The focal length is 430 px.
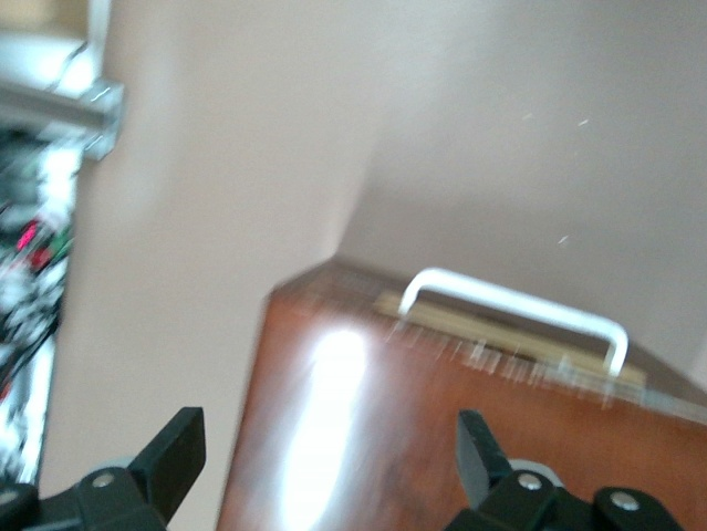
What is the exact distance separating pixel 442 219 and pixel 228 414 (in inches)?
14.56

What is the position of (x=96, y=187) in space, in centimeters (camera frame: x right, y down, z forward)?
(-32.5, -9.9, 54.3)

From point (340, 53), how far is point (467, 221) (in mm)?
231

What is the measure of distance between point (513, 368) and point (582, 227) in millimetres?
251

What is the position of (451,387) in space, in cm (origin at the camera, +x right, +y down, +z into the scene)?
(6.5, 8.1, 28.1)

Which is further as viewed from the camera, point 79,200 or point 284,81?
point 79,200

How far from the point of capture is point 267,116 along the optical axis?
494 mm

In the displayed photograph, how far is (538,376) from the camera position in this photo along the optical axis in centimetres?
27.0

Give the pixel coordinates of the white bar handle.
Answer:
[511, 310]

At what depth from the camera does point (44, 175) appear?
1.736ft

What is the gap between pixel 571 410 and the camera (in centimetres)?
26.9

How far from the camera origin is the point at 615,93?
0.427 metres

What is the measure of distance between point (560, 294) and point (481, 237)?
0.347ft

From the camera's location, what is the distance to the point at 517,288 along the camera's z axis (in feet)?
1.545

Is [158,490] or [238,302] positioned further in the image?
[238,302]

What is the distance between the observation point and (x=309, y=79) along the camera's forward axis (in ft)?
1.575

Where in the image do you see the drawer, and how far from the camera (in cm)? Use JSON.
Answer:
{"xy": [487, 334], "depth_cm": 31.4}

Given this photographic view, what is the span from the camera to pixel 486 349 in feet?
0.927

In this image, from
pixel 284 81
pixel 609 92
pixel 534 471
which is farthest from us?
pixel 284 81
